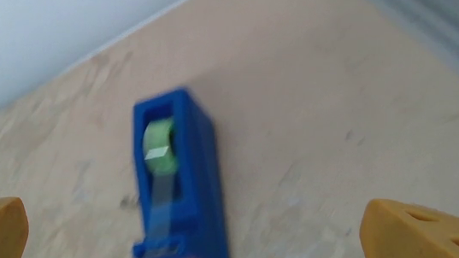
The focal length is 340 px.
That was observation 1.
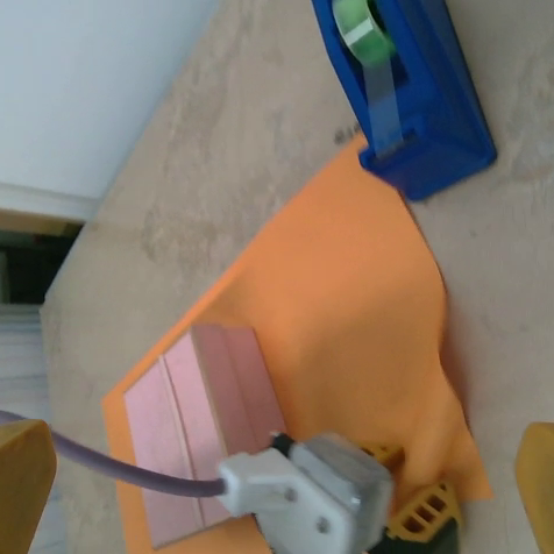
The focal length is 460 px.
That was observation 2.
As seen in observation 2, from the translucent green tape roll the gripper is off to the left.
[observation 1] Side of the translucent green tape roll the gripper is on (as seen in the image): right
